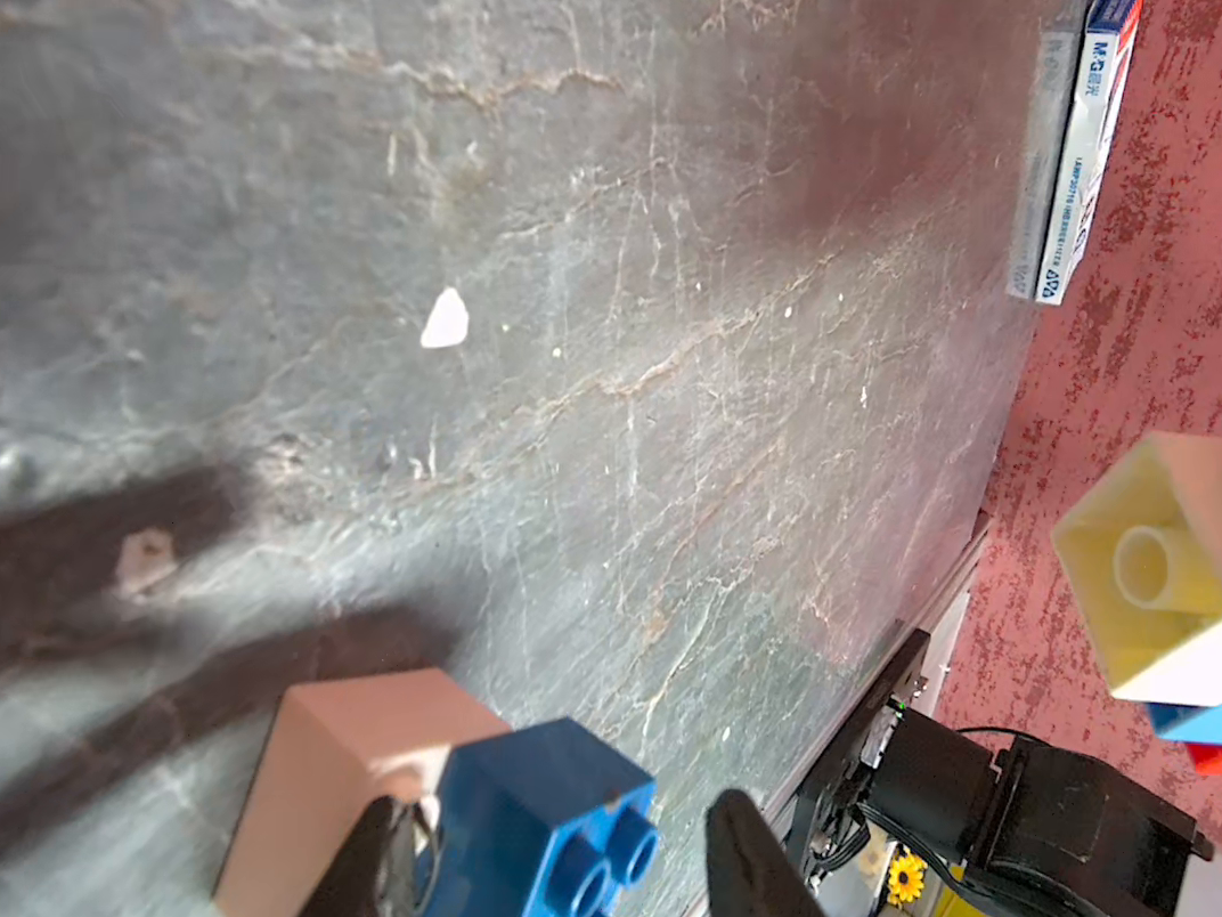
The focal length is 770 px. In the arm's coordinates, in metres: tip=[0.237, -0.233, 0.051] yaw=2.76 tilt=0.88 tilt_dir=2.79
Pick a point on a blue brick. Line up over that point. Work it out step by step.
Blue brick: pixel (539, 884)
Going straight down, the gripper lands at: (427, 727)
Offset right in the picture ≈ -0.001 m
Offset up in the picture ≈ -0.012 m
Picture right, in the arm's axes = (cos(yaw), sin(yaw)) = (cos(2.76), sin(2.76)) = (-0.928, 0.372)
Picture up, in the arm's axes = (-sin(yaw), cos(yaw)) = (-0.372, -0.928)
Move = offset right × picture right + offset up × picture up = -0.001 × (-0.928, 0.372) + (-0.012) × (-0.372, -0.928) = (0.005, 0.011) m
Target = tip + move = (0.237, -0.233) + (0.005, 0.011) = (0.242, -0.222) m
Distance to move = √(0.005² + 0.011²) = 0.012 m
Already lined up (within 0.02 m)? 0.012 < 0.02, so yes
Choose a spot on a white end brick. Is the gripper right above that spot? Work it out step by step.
White end brick: pixel (1189, 582)
Going straight down, the gripper lands at: (427, 727)
Offset right in the picture ≈ 0.089 m
Offset up in the picture ≈ 0.009 m
Picture right, in the arm's axes = (cos(yaw), sin(yaw)) = (cos(2.76), sin(2.76)) = (-0.928, 0.372)
Picture up, in the arm's axes = (-sin(yaw), cos(yaw)) = (-0.372, -0.928)
Move = offset right × picture right + offset up × picture up = 0.089 × (-0.928, 0.372) + 0.009 × (-0.372, -0.928) = (-0.086, 0.025) m
Target = tip + move = (0.237, -0.233) + (-0.086, 0.025) = (0.151, -0.208) m
Distance to move = √((-0.086)² + 0.025²) = 0.090 m
Lined up (within 0.02 m)? 0.090 ≥ 0.02, so no
